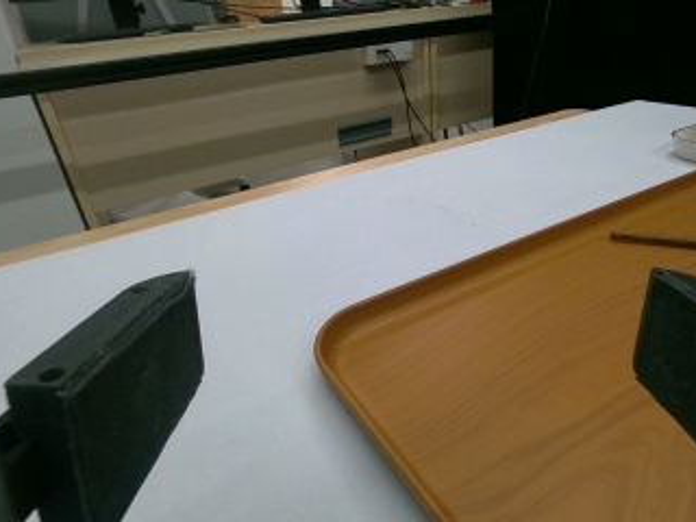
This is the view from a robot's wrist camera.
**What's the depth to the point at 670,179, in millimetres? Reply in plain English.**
The point at 670,179 is at a depth of 376 mm.

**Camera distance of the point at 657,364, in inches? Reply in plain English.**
The range from the camera to the point at 657,364 is 3.4 in.

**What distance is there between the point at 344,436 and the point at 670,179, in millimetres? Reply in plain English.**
The direct distance between the point at 344,436 and the point at 670,179 works out to 357 mm.

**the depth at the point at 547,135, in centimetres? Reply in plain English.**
Relative to the camera, the point at 547,135 sits at a depth of 52.2 cm.

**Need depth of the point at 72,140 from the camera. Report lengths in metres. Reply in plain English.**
The distance from the camera to the point at 72,140 is 1.216 m.

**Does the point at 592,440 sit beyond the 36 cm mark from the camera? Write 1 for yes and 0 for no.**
0

